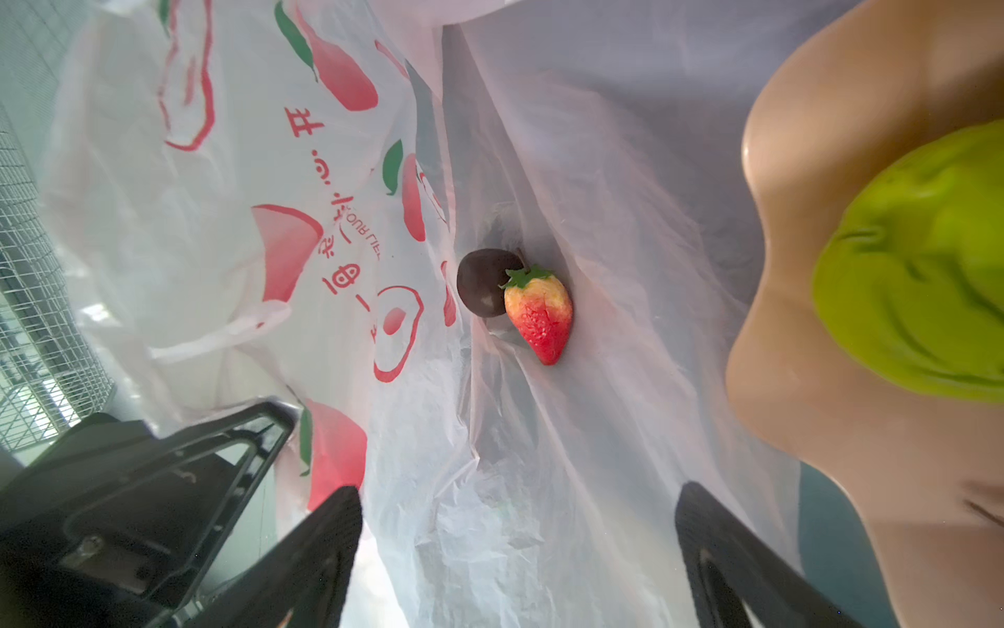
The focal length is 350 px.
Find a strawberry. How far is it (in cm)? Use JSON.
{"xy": [540, 314], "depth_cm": 26.9}
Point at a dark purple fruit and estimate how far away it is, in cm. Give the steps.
Position in the image: (481, 283)
Opposite edges: (472, 312), (497, 249)
Span in pixels = √((497 - 472)² + (312 - 249)²) = 68 px
Real span ≈ 5.6 cm
Distance = focal length · real span / span in pixels = 350 · 5.6 / 68 = 28.8 cm
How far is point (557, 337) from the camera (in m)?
0.278
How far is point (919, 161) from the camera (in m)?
0.091
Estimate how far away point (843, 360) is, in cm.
13.2
